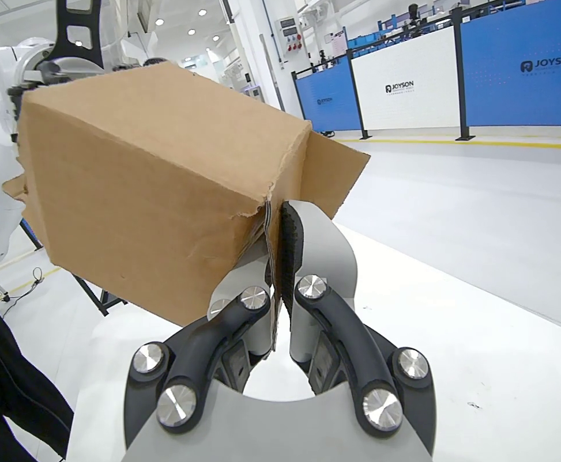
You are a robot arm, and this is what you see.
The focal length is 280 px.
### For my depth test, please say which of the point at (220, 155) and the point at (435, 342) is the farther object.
point at (435, 342)

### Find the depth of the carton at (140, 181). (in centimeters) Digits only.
10.2

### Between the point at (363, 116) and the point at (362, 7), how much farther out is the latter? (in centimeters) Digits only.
86.7

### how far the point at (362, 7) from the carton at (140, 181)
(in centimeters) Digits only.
604.8

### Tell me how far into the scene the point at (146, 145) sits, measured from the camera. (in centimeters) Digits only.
10.1

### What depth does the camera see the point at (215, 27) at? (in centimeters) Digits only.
507.9

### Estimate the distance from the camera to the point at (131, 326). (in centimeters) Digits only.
58.1

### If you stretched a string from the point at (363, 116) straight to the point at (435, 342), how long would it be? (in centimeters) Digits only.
381.2

